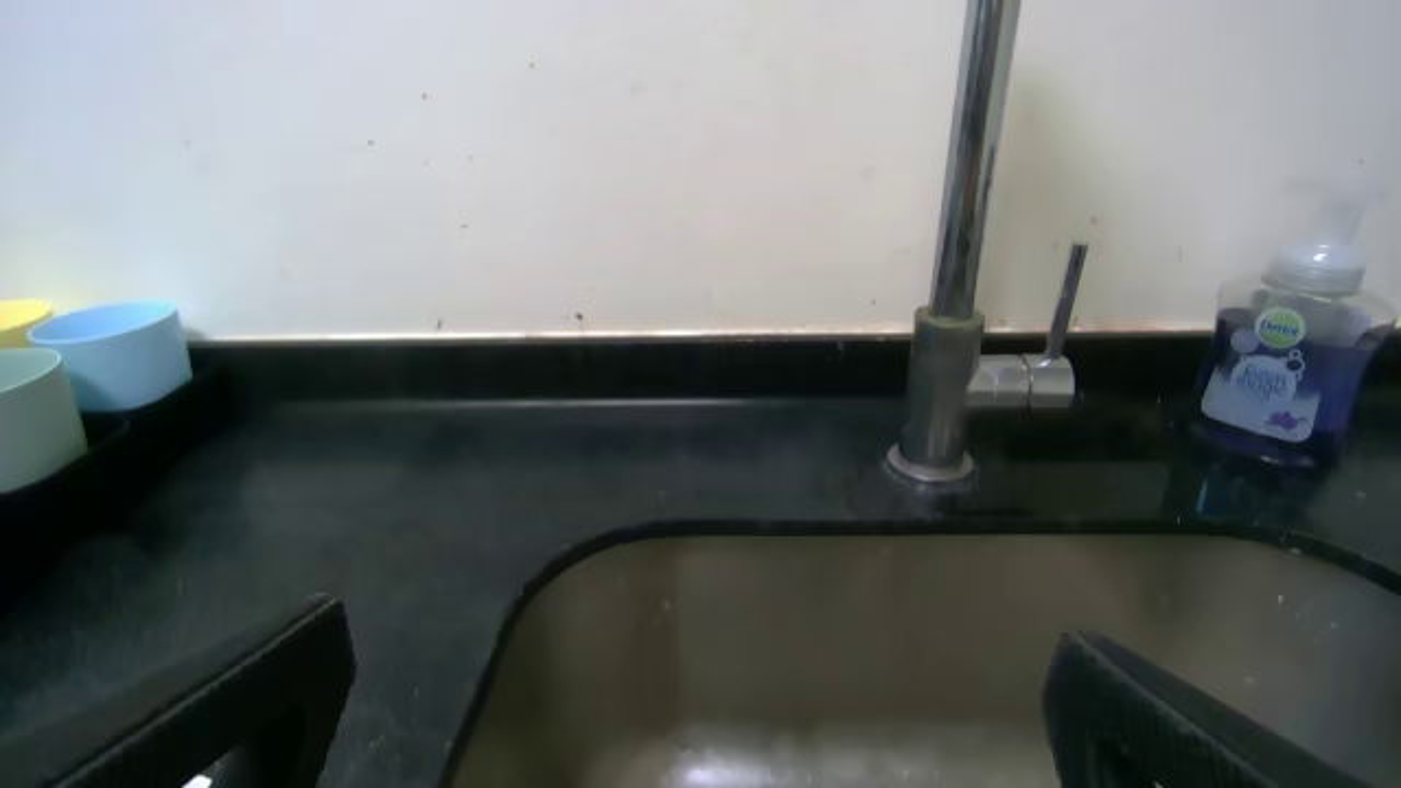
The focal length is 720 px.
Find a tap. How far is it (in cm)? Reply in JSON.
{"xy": [959, 379], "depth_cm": 41.4}
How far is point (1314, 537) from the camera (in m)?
0.38
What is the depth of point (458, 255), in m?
0.53
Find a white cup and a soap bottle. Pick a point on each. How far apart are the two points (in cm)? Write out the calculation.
White cup: at (40, 425), depth ≈ 38.3 cm
Soap bottle: at (1301, 325), depth ≈ 43.8 cm
Difference in the image plane ≈ 72.9 cm
Depth difference = 43.8 - 38.3 = 5.5 cm
Total distance = √(difference in the image plane² + depth difference²) = √(72.9² + 5.5²) = 73.1 cm
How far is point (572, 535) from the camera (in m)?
0.40
